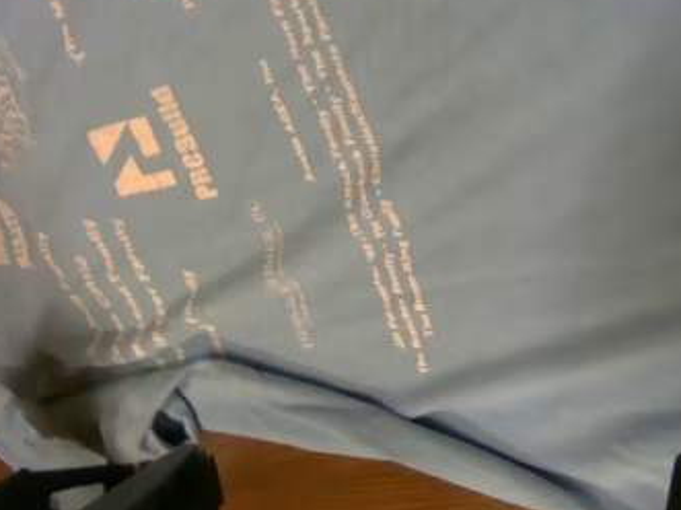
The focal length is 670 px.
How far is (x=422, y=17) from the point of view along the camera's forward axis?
244 mm

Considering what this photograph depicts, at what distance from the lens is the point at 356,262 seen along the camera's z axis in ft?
1.02

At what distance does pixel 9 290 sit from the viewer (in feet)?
1.52

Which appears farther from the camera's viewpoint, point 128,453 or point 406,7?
point 128,453

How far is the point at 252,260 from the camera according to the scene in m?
0.34

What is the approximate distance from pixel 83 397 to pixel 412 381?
0.844 ft

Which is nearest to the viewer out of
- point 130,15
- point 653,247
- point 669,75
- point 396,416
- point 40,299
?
point 669,75

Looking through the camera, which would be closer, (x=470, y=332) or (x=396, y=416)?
(x=470, y=332)

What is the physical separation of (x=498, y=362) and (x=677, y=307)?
84mm

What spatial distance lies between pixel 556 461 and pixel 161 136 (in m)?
0.24

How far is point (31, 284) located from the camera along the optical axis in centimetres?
44.7

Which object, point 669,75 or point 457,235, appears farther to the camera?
point 457,235

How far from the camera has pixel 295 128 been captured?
0.968ft

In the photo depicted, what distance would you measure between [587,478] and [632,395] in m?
0.05

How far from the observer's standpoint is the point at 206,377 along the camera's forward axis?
0.40 meters

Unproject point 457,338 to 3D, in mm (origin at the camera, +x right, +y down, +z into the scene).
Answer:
(54, 38, 301)

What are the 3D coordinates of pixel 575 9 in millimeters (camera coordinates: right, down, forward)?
(80, -83, 215)

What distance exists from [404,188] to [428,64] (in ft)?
0.18

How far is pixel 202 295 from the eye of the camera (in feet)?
1.22

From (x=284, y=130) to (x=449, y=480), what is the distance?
0.20m

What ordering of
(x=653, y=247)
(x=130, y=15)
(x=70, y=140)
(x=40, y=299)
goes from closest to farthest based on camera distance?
1. (x=653, y=247)
2. (x=130, y=15)
3. (x=70, y=140)
4. (x=40, y=299)

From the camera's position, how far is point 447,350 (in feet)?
1.01

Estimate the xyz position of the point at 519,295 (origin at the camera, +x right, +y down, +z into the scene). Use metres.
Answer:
(0.076, 0.017, 0.275)
